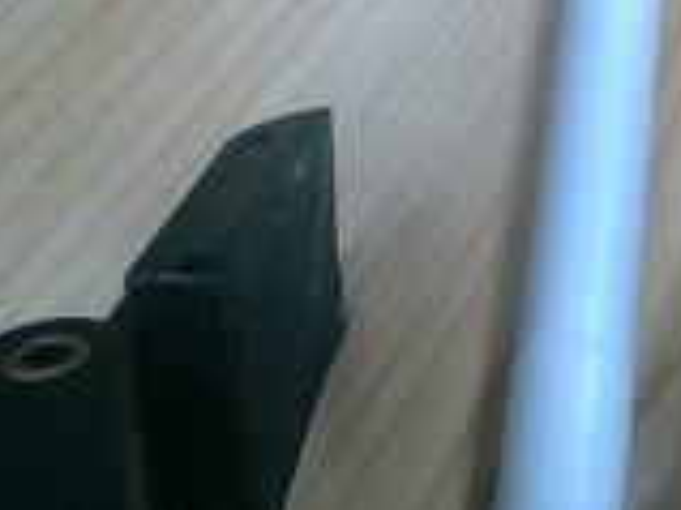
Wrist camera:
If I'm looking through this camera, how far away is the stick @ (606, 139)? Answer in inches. about 4.0 in
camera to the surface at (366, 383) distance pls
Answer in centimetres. about 10.6 cm
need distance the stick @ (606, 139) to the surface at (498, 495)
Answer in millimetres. about 40 mm
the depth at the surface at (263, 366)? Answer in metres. about 0.076 m
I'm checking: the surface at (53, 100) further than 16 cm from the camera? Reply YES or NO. NO
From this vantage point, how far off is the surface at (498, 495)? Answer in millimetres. about 97 mm
